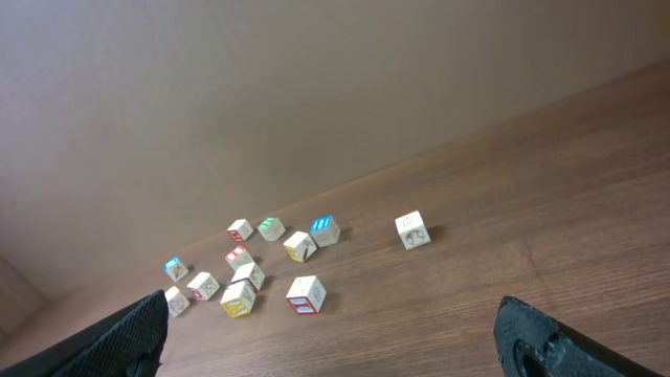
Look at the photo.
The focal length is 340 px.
In camera coordinates, the blue-faced cube at (x=325, y=230) has a depth of 47 cm.
In camera coordinates, the cream cube at (x=306, y=297) has a depth of 36 cm.
In camera coordinates, the yellow-faced cube at (x=238, y=298) has a depth of 42 cm.
